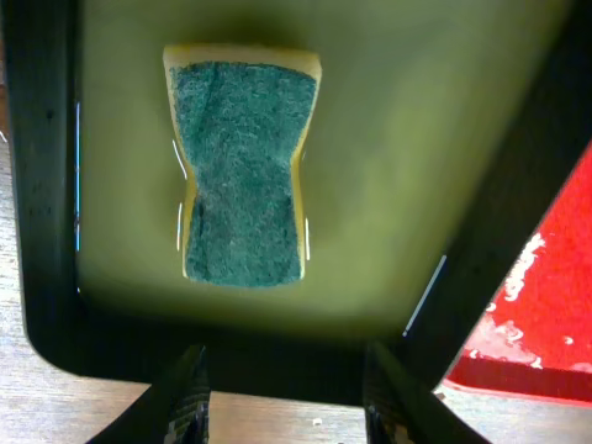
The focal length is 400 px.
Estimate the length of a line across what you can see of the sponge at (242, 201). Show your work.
Real size ≈ 9.2 cm
Edge pixels: (242, 47), (242, 286)
Size in pixels = 286 − 47 = 239 px
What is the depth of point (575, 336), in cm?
23.7
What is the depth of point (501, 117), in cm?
16.7
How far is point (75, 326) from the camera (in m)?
0.185
